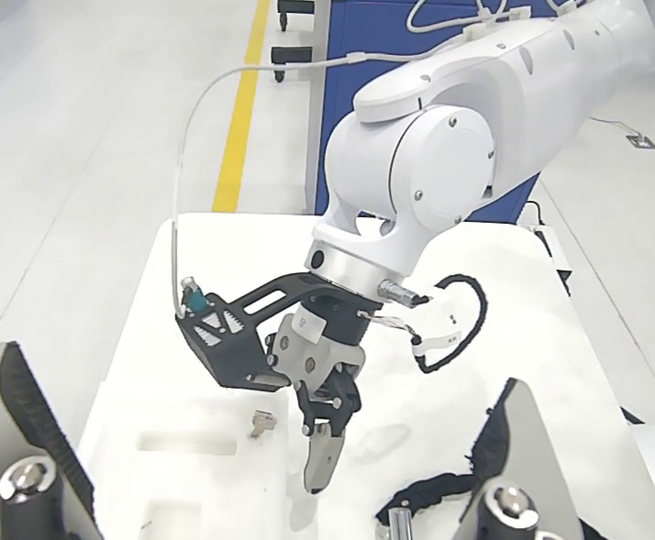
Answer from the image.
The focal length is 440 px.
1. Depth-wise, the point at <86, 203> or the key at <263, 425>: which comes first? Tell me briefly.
The key at <263, 425> sits closer.
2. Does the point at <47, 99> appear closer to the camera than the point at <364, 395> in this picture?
no
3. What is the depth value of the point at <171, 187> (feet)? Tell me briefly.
6 feet, roughly.
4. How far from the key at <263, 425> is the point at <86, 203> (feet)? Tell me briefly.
Around 6 feet, point to point.
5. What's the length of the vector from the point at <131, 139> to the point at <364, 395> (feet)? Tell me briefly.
Just about 7 feet.
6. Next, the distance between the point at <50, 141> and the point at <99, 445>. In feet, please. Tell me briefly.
roughly 7 feet
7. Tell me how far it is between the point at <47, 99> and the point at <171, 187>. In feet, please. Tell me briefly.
I get 4 feet.
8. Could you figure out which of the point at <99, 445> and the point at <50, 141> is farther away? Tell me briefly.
The more distant is the point at <50, 141>.
